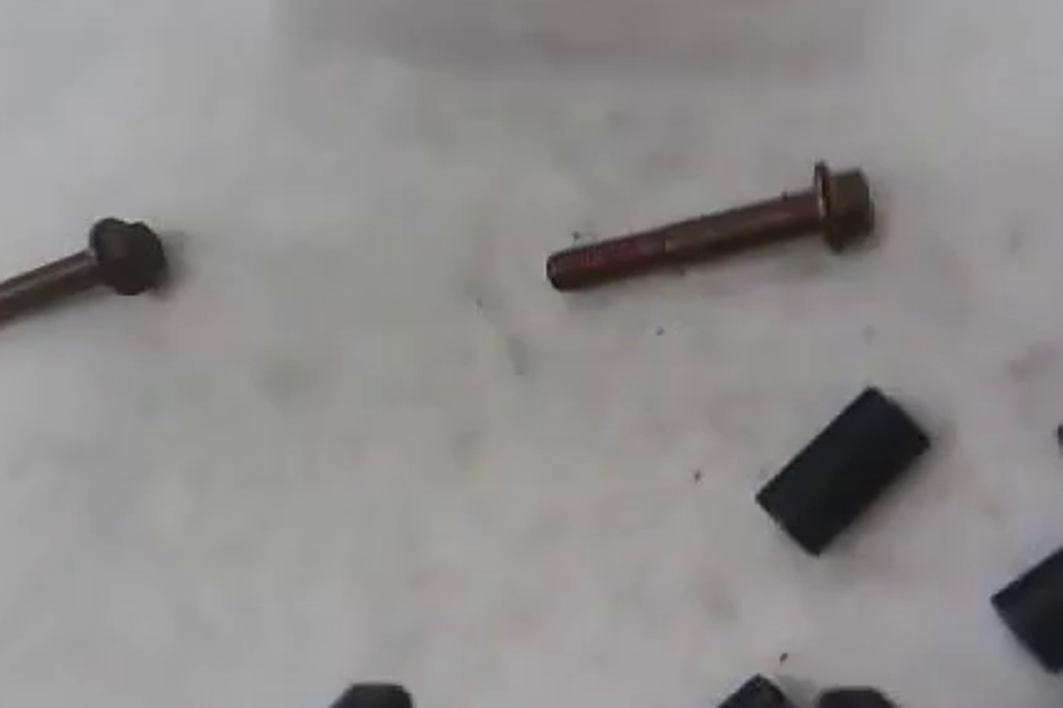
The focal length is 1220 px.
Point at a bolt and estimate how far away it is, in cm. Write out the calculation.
Position in the image: (833, 209)
Endpoints: (590, 243), (872, 202)
Size in pixels = √((872 - 590)² + (243 - 202)²) = 285 px
True size ≈ 6.4 cm
Distance from the camera = focal length · true size / size in pixels = 1220 · 6.4 / 285 = 27.4 cm
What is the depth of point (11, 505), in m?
0.318
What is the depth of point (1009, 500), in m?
0.243
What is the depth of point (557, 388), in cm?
28.0
